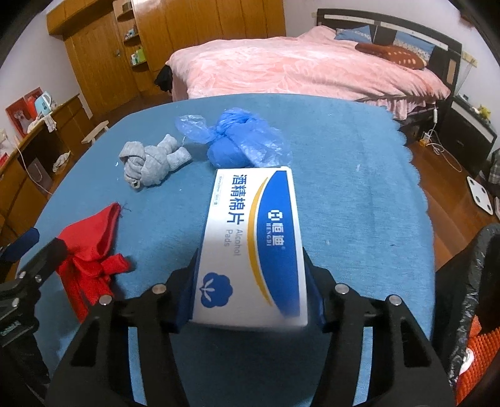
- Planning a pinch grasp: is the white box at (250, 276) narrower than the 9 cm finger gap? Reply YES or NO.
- YES.
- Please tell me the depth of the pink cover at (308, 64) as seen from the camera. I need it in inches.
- 17.7 in.
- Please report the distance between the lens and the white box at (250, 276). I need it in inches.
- 3.4 in.
